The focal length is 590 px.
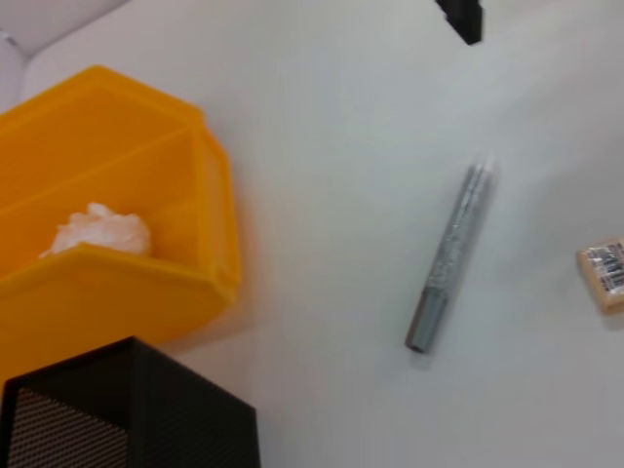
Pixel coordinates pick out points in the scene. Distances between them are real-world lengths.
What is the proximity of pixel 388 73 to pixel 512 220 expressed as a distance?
152 millimetres

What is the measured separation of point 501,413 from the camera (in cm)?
27.3

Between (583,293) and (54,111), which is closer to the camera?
(583,293)

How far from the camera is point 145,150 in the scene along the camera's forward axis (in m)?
0.39

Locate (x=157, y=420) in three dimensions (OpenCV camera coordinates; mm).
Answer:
(-59, 74, 238)

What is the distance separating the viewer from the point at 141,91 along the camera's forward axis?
1.202 feet

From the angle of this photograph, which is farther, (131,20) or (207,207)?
(131,20)

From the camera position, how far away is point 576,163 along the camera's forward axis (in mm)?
322

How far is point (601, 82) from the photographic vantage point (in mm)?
341

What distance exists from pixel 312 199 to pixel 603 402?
0.20 meters

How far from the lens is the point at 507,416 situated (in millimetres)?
272

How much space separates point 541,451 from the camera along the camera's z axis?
0.26m

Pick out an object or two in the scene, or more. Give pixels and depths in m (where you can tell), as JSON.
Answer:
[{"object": "eraser", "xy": [604, 273], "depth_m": 0.273}, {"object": "pen holder", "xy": [128, 410]}, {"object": "art knife", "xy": [449, 258], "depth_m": 0.311}]

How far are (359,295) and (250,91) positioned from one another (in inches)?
8.39

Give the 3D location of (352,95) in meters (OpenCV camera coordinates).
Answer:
(0.033, -0.100, 0.419)

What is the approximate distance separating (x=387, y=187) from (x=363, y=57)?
0.12 meters

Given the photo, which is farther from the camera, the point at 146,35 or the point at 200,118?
the point at 146,35

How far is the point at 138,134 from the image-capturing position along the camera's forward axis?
0.38 meters
